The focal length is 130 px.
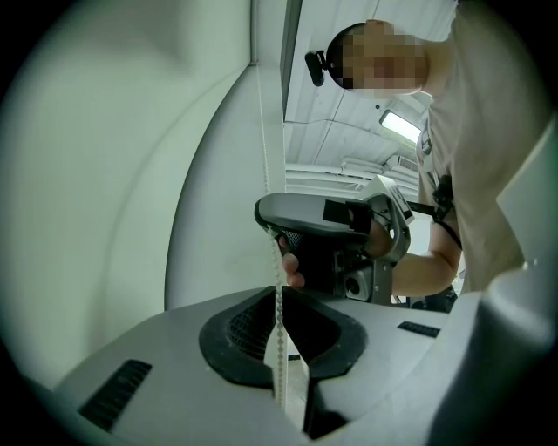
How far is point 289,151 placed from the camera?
71.78 inches

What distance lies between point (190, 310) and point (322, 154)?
2.229 metres

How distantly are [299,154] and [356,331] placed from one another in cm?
215.5

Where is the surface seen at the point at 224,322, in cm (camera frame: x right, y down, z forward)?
(-2.8, 5.1, 5.5)

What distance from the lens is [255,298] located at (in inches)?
3.27

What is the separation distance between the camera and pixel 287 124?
1324 mm

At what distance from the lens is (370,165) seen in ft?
6.119

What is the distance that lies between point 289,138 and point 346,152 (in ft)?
3.136

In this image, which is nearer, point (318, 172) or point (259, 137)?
point (259, 137)

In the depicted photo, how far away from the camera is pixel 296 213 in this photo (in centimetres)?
8.6

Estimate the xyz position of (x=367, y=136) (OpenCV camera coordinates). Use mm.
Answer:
(1253, -1228, 1464)

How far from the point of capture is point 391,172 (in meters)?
1.791

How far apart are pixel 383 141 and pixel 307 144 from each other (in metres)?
1.173

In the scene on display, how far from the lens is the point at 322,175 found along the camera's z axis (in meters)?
1.845

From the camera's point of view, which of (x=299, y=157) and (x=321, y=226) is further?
(x=299, y=157)

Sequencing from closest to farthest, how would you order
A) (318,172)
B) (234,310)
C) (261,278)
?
(234,310) → (261,278) → (318,172)

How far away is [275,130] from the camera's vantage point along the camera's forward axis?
0.296 m
